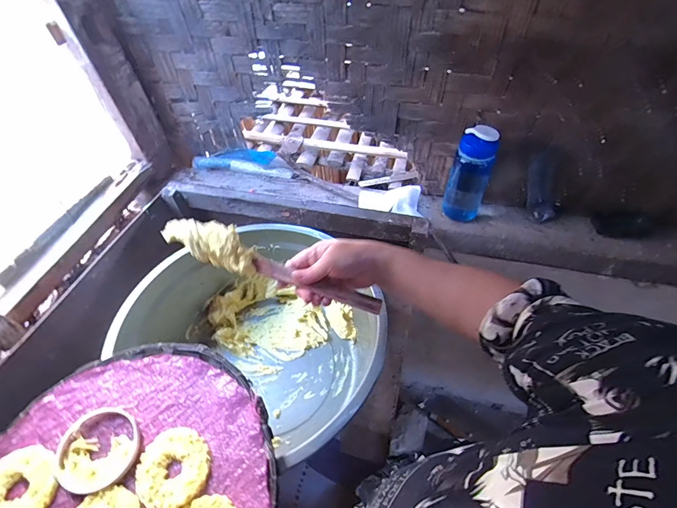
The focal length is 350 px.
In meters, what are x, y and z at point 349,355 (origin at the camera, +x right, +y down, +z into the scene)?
(0.020, 0.194, 0.670)

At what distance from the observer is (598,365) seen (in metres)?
0.231

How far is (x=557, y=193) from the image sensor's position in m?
0.726

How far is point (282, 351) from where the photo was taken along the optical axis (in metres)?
0.679

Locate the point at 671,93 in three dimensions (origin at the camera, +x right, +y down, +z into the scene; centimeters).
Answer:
(46.7, -22.5, 49.3)

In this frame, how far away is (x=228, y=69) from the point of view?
2.350 feet

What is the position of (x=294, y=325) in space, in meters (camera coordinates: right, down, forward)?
(-0.089, 0.143, 0.708)

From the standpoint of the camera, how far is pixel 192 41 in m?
0.685

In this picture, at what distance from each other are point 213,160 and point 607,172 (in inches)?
33.92

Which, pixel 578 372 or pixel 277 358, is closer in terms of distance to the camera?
pixel 578 372

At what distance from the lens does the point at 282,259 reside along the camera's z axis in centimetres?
70.1

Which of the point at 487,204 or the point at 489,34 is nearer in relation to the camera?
the point at 489,34

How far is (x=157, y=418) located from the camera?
0.437 metres

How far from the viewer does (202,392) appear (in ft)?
1.478

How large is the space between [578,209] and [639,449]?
678 mm

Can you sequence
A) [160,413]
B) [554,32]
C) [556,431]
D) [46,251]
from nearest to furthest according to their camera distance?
[556,431], [160,413], [554,32], [46,251]

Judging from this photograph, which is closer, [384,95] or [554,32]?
[554,32]

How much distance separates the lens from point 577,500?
190 millimetres

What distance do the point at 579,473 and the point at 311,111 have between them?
39.80 inches

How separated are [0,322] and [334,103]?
68.9 cm

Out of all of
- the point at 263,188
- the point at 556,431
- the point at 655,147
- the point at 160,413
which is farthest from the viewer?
the point at 263,188

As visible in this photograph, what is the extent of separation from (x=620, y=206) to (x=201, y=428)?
847 mm

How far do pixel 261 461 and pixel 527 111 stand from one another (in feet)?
2.204
